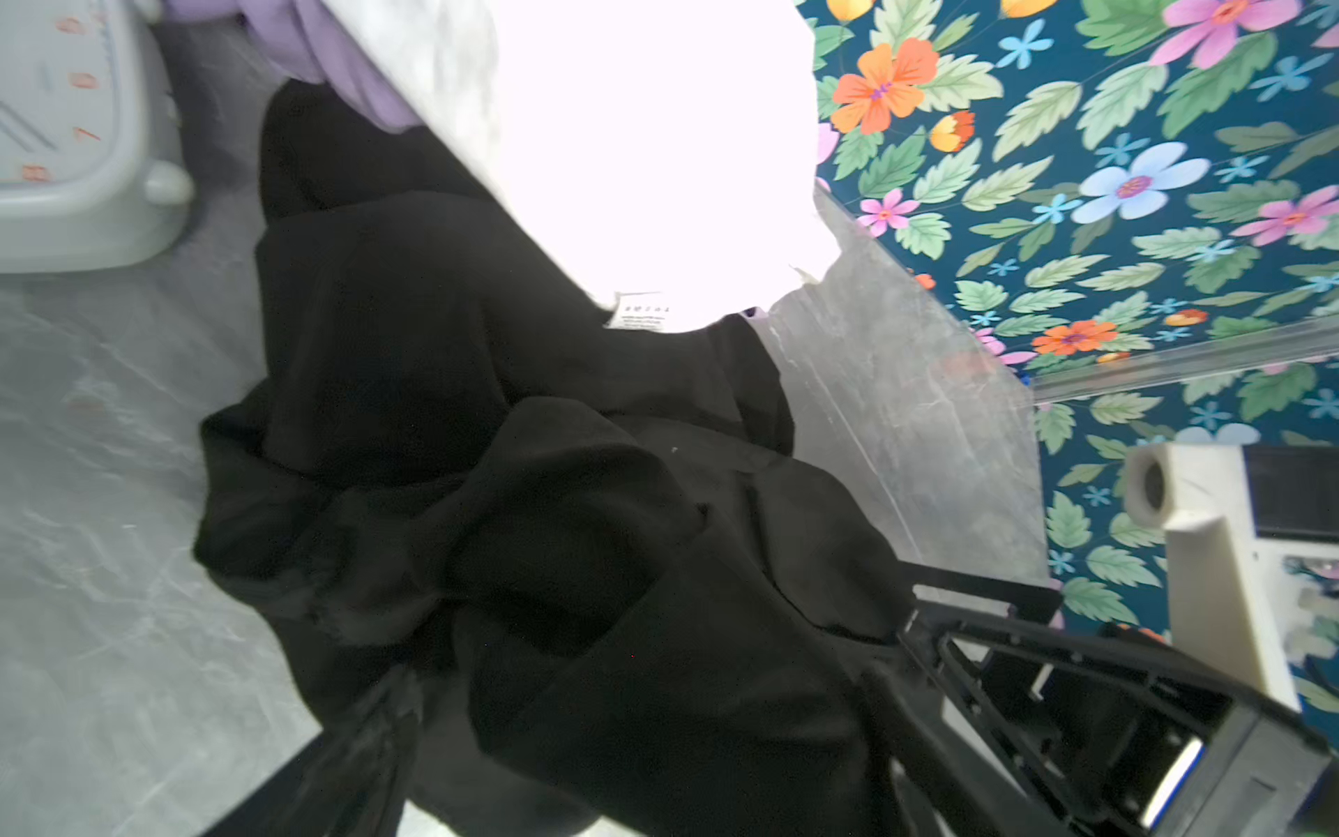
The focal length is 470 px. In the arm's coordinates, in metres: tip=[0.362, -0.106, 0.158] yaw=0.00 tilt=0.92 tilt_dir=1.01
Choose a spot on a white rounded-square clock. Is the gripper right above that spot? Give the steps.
White rounded-square clock: pixel (95, 181)
Spot straight below the gripper: (449, 624)
Error right in the image ≈ -0.123 m
Error up in the image ≈ 0.122 m
Image right, in the arm's axes = (cos(yaw), sin(yaw)) = (cos(0.00), sin(0.00)) = (1.000, 0.000)
Image up, in the arm's axes = (-sin(yaw), cos(yaw)) = (0.000, 1.000)
Move = error right × image right + error up × image up = -0.123 × (1.000, 0.000) + 0.122 × (0.000, 1.000) = (-0.123, 0.122) m
Goal = tip + move = (0.362, -0.106) + (-0.123, 0.122) = (0.239, 0.016) m
Length of the move = √((-0.123)² + 0.122²) = 0.173 m
Lined up (within 0.02 m)? 0.173 ≥ 0.02, so no
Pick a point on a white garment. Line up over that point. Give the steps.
White garment: pixel (630, 123)
Spot straight below the gripper: (449, 624)
Error right in the image ≈ 0.025 m
Error up in the image ≈ 0.188 m
Image right, in the arm's axes = (cos(yaw), sin(yaw)) = (cos(0.00), sin(0.00)) = (1.000, 0.000)
Image up, in the arm's axes = (-sin(yaw), cos(yaw)) = (0.000, 1.000)
Move = error right × image right + error up × image up = 0.025 × (1.000, 0.000) + 0.188 × (0.000, 1.000) = (0.025, 0.188) m
Goal = tip + move = (0.362, -0.106) + (0.025, 0.188) = (0.387, 0.082) m
Length of the move = √(0.025² + 0.188²) = 0.190 m
Already lined up (within 0.02 m)? 0.190 ≥ 0.02, so no
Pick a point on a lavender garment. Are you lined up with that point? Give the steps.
Lavender garment: pixel (300, 36)
Spot straight below the gripper: (449, 624)
Error right in the image ≈ -0.090 m
Error up in the image ≈ 0.212 m
Image right, in the arm's axes = (cos(yaw), sin(yaw)) = (cos(0.00), sin(0.00)) = (1.000, 0.000)
Image up, in the arm's axes = (-sin(yaw), cos(yaw)) = (0.000, 1.000)
Move = error right × image right + error up × image up = -0.090 × (1.000, 0.000) + 0.212 × (0.000, 1.000) = (-0.090, 0.212) m
Goal = tip + move = (0.362, -0.106) + (-0.090, 0.212) = (0.272, 0.106) m
Length of the move = √((-0.090)² + 0.212²) = 0.230 m
Lined up (within 0.02 m)? 0.230 ≥ 0.02, so no
